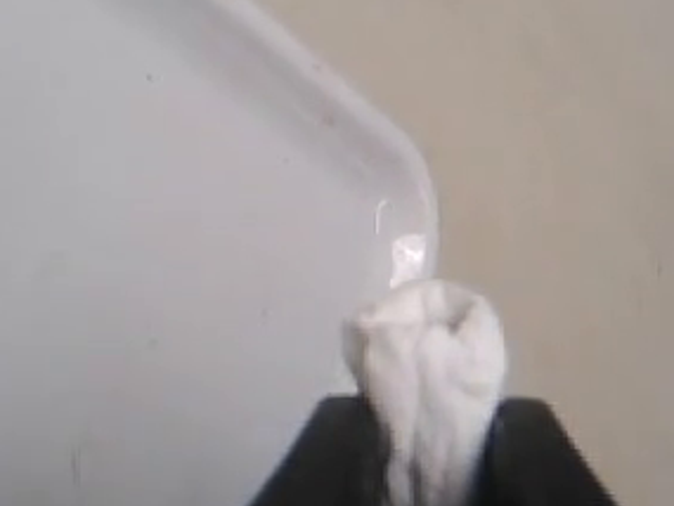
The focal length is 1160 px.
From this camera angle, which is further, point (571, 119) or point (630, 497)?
point (630, 497)

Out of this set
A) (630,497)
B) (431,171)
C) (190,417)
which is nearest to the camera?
(190,417)

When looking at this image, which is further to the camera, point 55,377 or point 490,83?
point 490,83

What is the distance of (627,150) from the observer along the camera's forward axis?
0.47m

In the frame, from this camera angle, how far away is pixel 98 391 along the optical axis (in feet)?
0.78

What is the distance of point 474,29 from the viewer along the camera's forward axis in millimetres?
364

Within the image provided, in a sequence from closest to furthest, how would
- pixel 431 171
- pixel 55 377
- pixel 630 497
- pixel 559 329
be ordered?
1. pixel 55 377
2. pixel 431 171
3. pixel 559 329
4. pixel 630 497

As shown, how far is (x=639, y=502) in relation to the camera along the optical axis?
49.1 cm

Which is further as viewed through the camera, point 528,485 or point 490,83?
point 490,83

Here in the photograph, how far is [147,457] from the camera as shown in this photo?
0.820ft

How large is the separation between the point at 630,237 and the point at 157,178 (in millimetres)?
279

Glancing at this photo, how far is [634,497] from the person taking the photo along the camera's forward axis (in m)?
0.49

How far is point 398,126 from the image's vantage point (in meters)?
0.33

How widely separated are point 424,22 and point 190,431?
0.473 ft

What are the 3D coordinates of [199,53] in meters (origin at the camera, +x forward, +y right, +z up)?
(0.255, -0.030, 0.044)

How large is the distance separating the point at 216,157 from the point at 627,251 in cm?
25.8

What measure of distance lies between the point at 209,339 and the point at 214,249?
0.02 meters

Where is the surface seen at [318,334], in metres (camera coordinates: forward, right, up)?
(0.297, -0.005, -0.020)

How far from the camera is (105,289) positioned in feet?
0.78

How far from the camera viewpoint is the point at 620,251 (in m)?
0.47

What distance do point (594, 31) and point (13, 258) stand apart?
288mm

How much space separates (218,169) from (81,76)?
0.04 metres

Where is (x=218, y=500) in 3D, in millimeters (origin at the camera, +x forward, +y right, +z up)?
(268, -26, -55)
